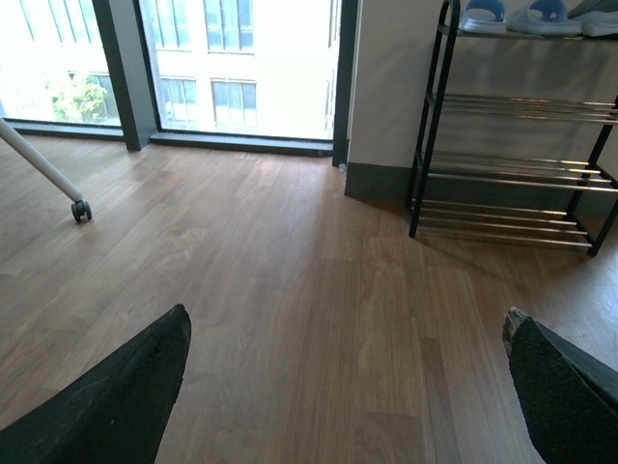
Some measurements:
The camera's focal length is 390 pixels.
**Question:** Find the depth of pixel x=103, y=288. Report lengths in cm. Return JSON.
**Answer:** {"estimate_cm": 84.7}

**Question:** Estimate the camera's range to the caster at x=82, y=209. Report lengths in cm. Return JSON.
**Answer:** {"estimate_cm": 110.6}

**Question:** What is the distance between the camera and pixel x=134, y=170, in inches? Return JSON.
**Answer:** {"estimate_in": 55.9}

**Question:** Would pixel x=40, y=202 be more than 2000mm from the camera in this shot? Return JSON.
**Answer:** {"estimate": false}

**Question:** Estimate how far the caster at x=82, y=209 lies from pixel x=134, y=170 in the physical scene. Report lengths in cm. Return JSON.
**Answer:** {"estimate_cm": 35.5}

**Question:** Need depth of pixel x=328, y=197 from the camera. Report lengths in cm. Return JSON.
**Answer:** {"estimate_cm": 125.3}

